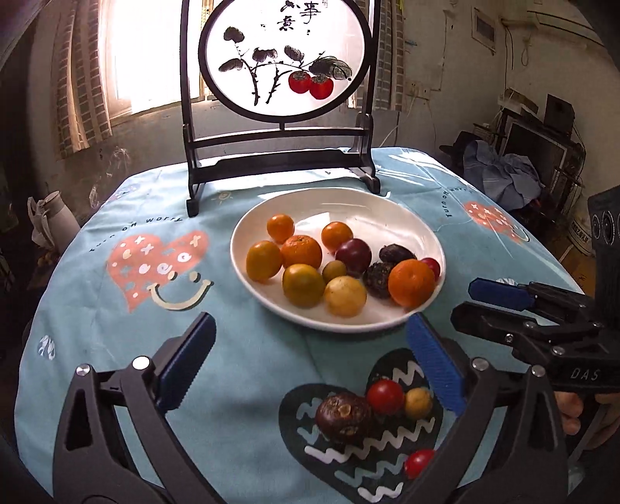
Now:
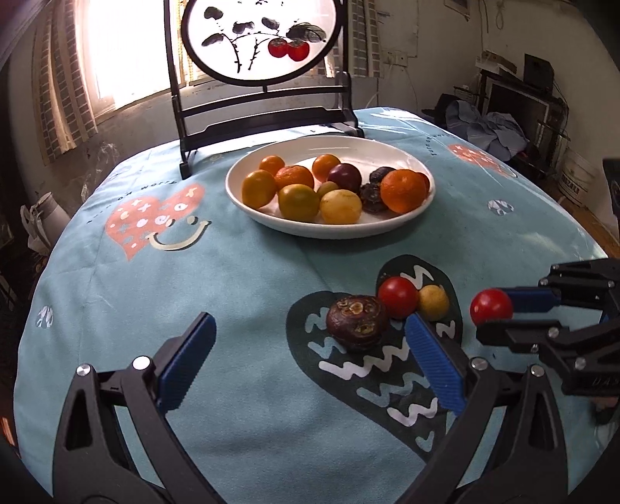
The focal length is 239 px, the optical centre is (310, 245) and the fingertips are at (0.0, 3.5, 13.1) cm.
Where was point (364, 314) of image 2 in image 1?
[350, 417]
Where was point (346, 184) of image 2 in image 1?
[354, 265]
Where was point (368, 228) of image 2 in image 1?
[368, 328]
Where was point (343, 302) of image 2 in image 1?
[333, 401]
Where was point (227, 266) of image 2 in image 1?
[227, 341]
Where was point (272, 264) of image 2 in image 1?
[271, 348]
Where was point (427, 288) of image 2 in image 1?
[414, 393]
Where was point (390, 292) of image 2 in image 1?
[378, 395]
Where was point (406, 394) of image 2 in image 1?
[377, 478]
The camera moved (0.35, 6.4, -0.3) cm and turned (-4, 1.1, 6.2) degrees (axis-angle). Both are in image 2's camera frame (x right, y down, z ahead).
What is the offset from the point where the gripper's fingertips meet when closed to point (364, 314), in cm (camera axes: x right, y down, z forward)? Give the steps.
Match in image 1: (350, 417)
Lens distortion: too large to triangulate
Estimated depth ~ 14.7 cm
Right of the camera ~ 3.5 cm
Down from the camera ~ 4.4 cm
Offset = (right, down, depth) - fingertips = (3.5, 4.4, 14.7) - (0.0, 3.5, 13.1) = (3.5, 0.9, 1.6) cm
Between the fingers? maybe
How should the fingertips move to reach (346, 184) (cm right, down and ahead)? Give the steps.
Match in image 1: (354, 265)
Lens distortion: small
Corrected for the turn = (354, 265) rotated by (4, -1.1, -6.2) degrees = (350, 244)
Parallax in y = 244 - 184 = 60 px
Pixels from centre = 244 - 245 = -1 px
Depth = (focal length * move down - pixels from centre * move ahead) / parallax = (239 * 6.4 - (-1) * (-0.3)) / 60 = (1529.6 - 0.3) / 60 = 1529.3 / 60 = 25.5 cm
Right of the camera ~ 4.0 cm
Down from the camera ~ -6.7 cm
Offset = (right, down, depth) - fingertips = (4.0, -6.7, 25.5) - (0.0, 3.5, 13.1) = (4.0, -10.2, 12.4) cm
Between the fingers? no
